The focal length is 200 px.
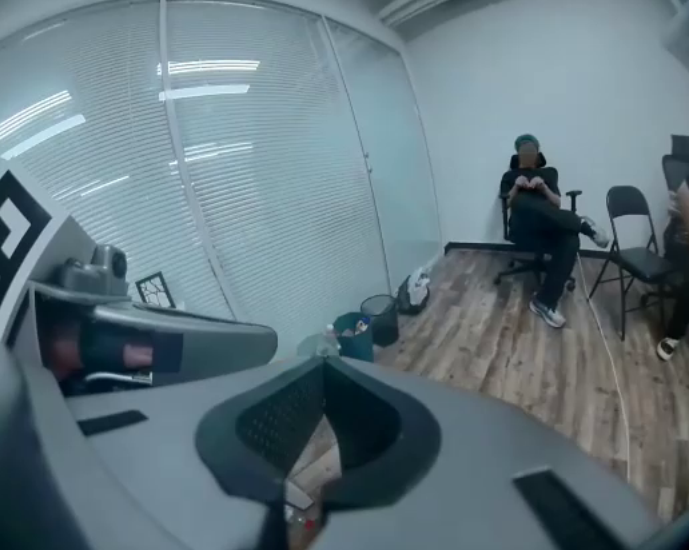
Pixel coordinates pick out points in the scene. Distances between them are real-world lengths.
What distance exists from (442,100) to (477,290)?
1.898 m

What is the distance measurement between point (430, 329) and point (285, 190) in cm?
124.0

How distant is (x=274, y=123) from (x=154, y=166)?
1.964 ft

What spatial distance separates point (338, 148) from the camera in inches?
43.73

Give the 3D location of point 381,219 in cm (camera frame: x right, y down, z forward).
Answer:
(27.2, -40.4, 144.6)

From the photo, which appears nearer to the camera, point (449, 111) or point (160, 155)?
point (160, 155)

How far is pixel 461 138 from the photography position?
167.0 centimetres

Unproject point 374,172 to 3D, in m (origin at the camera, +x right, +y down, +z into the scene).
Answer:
(0.223, -0.728, 1.346)

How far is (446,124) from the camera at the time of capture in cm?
167.9

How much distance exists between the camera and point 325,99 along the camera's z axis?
3.245 feet

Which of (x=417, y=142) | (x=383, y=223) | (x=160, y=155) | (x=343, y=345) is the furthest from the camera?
(x=417, y=142)

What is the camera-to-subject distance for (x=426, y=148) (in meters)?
1.865

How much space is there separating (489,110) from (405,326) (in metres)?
2.154

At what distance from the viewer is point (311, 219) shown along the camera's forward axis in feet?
3.470

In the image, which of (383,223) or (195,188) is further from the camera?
(383,223)

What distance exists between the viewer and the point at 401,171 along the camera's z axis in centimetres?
156.2

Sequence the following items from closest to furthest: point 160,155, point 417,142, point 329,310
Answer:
point 160,155, point 329,310, point 417,142

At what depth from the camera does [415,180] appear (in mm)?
1736

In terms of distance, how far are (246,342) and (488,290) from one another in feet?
6.131

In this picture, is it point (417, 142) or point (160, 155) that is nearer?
point (160, 155)

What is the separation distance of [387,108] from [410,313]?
168.6cm

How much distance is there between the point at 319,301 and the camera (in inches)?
45.71

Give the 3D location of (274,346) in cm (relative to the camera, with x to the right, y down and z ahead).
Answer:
(-4.2, 4.4, 11.7)
